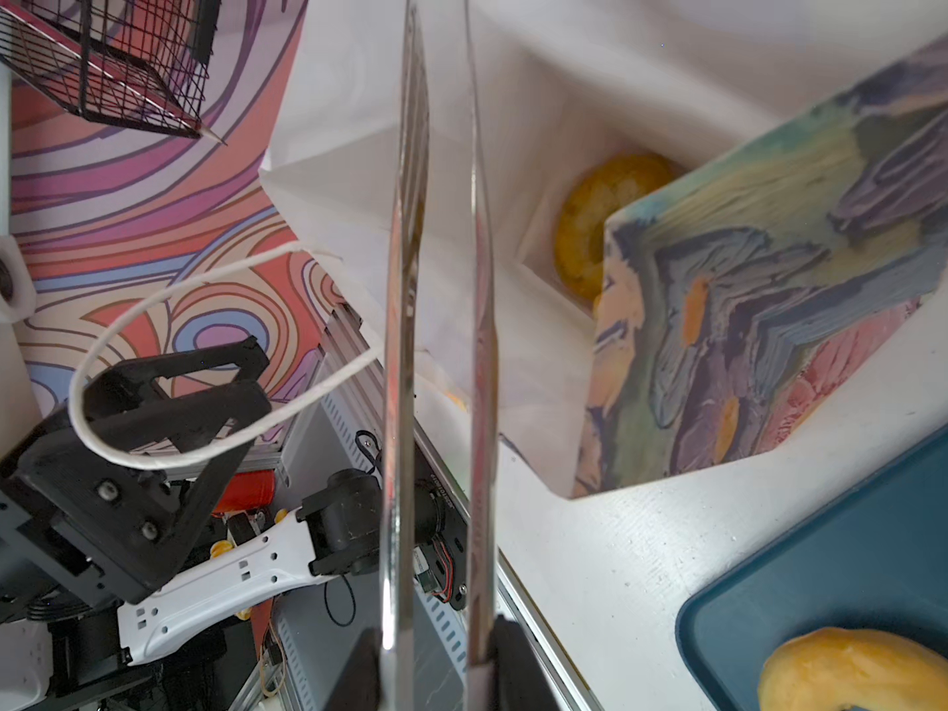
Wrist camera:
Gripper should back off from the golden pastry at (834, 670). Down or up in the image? up
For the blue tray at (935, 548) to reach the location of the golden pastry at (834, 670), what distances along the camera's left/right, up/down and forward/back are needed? left by 4.6 centimeters, down by 6.4 centimeters, forward by 0.8 centimeters
